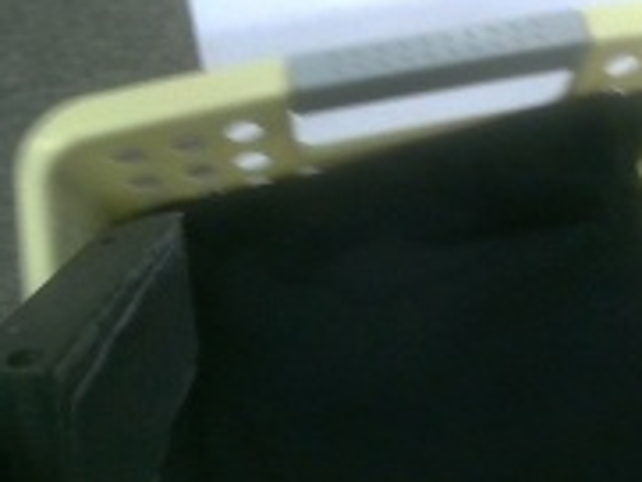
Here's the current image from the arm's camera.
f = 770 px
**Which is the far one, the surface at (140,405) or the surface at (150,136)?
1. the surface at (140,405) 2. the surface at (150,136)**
2.

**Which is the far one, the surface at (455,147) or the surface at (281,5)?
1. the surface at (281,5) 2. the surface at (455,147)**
1.

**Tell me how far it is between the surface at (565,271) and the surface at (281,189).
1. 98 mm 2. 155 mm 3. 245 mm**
1.

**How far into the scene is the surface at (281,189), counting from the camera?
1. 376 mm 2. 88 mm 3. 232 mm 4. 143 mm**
3.

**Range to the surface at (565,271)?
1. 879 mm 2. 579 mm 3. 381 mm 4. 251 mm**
4.

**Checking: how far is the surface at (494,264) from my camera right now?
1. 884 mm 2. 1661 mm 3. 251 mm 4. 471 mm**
3.

